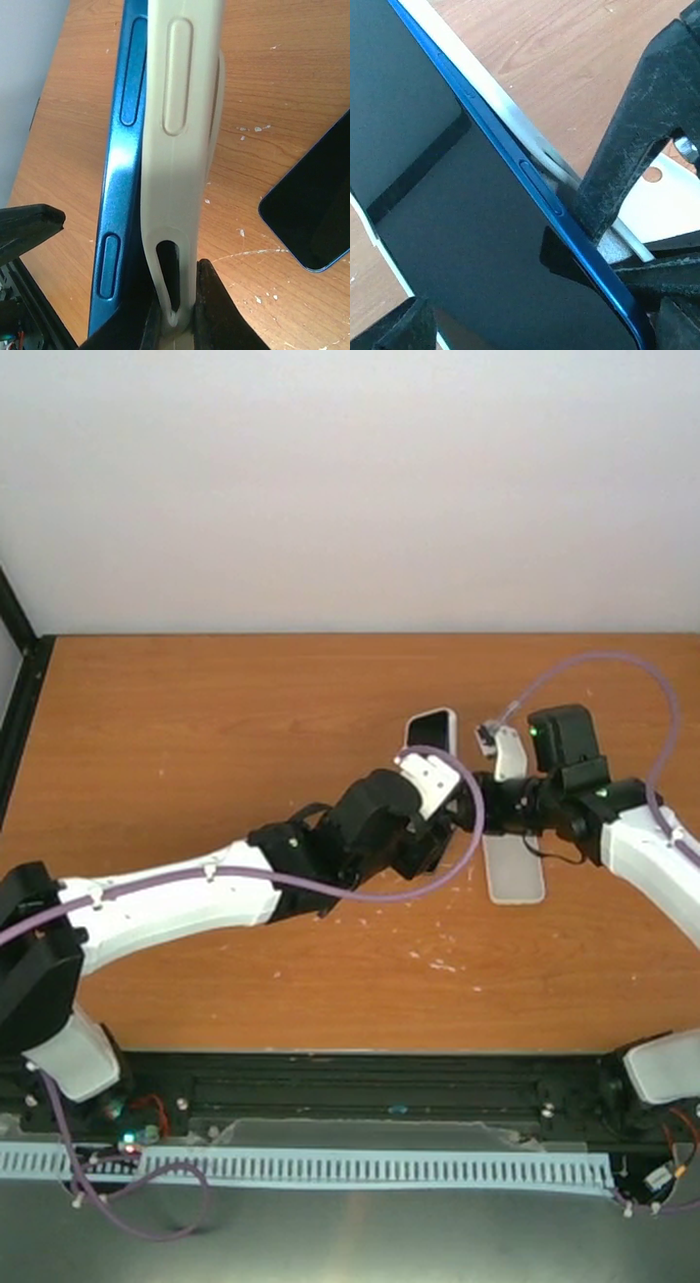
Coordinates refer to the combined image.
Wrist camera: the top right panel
> The distance from the gripper fingertips to the blue phone at (452,206) is what (inches)?
Approximately 1.9 inches
